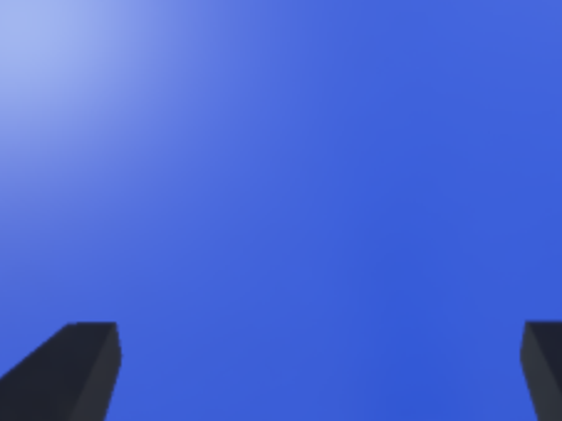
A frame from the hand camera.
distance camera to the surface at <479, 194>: 0.312 m
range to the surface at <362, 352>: 0.366 m
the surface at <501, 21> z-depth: 0.270 m
